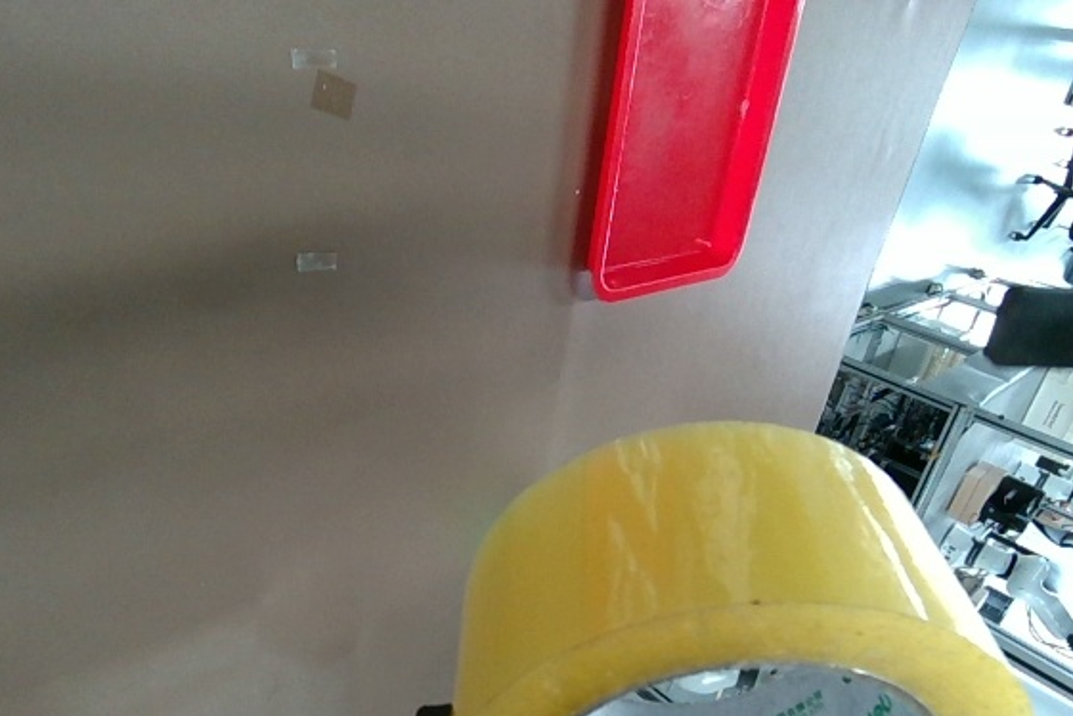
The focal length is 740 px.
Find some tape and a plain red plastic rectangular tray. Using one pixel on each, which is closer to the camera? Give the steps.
Tape: pixel (739, 565), depth ≈ 11.8 cm
Plain red plastic rectangular tray: pixel (700, 62), depth ≈ 75.3 cm
Comparison: 11.8 < 75.3
Closer: tape
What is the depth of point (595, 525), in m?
0.14
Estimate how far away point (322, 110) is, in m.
0.50
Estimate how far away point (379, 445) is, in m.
0.68
